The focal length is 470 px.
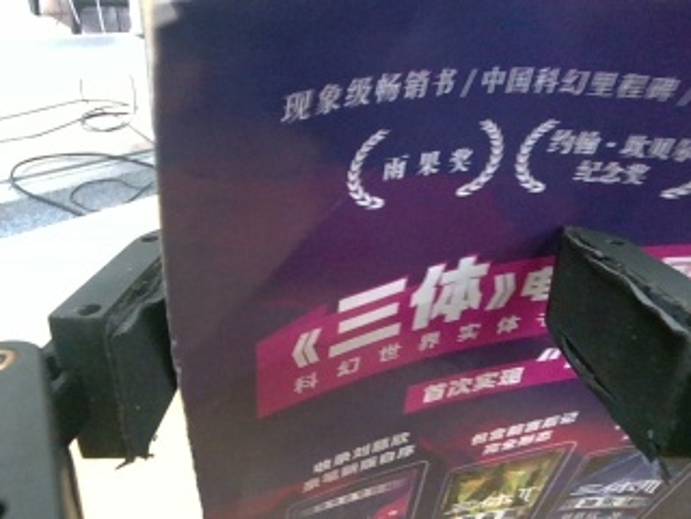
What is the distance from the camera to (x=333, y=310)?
105 mm

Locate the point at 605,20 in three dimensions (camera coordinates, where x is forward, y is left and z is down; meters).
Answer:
(0.088, -0.049, -0.045)

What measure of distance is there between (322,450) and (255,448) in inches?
0.79

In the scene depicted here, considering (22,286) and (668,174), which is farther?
(22,286)

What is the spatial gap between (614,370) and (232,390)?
7.6cm

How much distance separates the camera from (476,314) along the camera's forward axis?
119mm

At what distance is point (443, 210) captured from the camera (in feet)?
0.333

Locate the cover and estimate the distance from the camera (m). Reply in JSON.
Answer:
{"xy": [430, 195], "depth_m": 0.099}

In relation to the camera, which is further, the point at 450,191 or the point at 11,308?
the point at 11,308

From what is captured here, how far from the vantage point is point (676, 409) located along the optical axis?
0.068 metres

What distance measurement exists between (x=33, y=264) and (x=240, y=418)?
0.335m

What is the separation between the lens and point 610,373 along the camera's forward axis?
0.084 metres

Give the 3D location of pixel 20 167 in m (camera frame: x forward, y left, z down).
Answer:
(1.551, 1.080, -0.305)

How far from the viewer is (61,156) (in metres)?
1.647

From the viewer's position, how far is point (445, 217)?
10.2cm

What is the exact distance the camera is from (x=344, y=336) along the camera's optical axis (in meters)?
0.110

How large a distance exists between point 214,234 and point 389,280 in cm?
4.2
